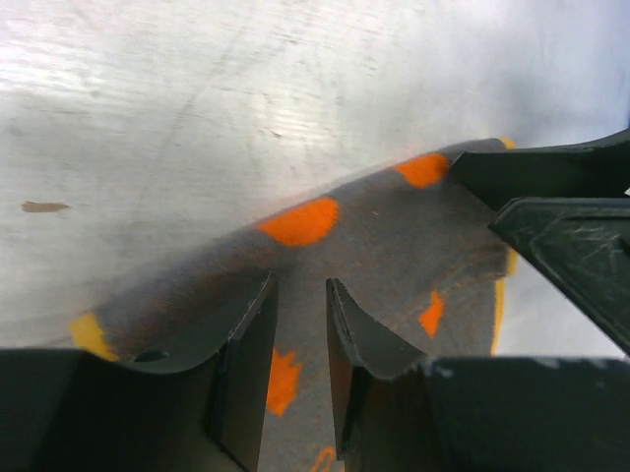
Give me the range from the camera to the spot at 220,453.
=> 7.2 cm.
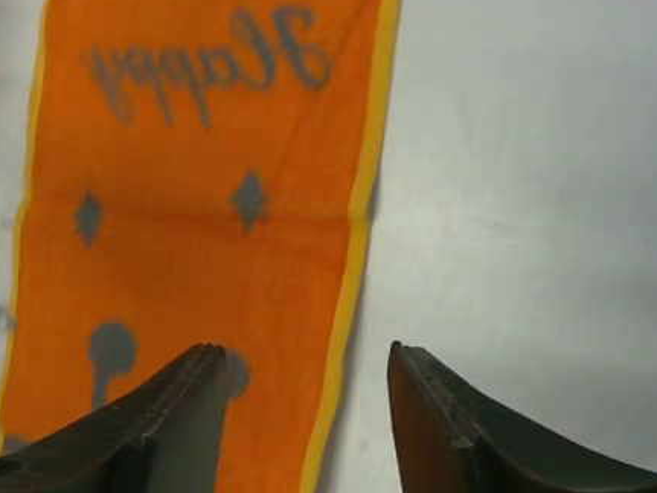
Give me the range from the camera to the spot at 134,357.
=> 37.2 cm.
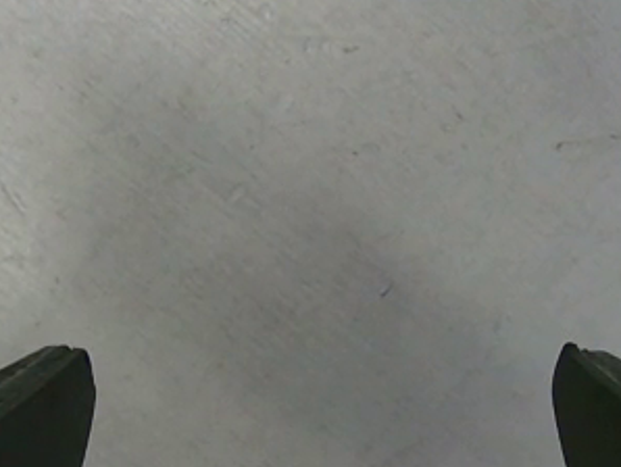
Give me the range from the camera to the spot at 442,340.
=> 25.4 cm.
